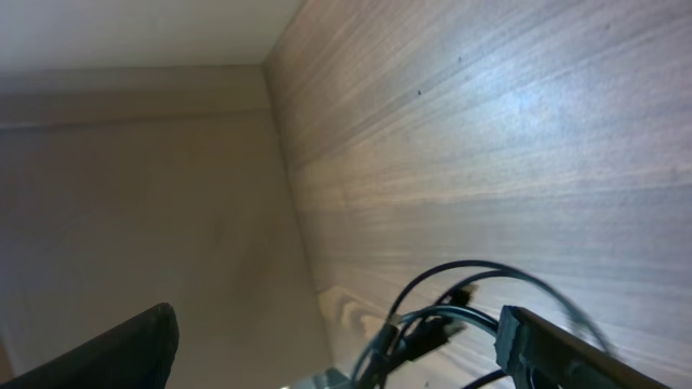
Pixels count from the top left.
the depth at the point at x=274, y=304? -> About 83.4 centimetres.
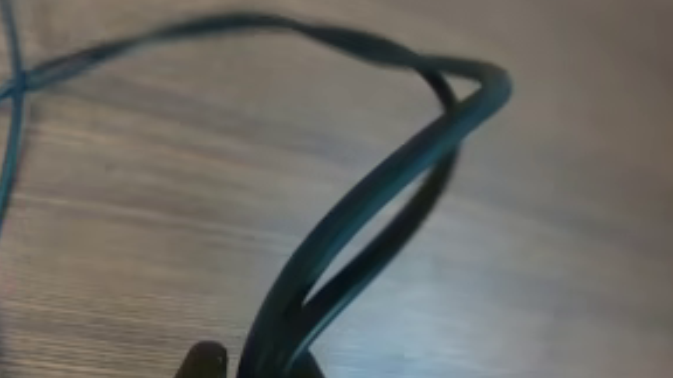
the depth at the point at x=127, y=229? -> About 33.3 centimetres.
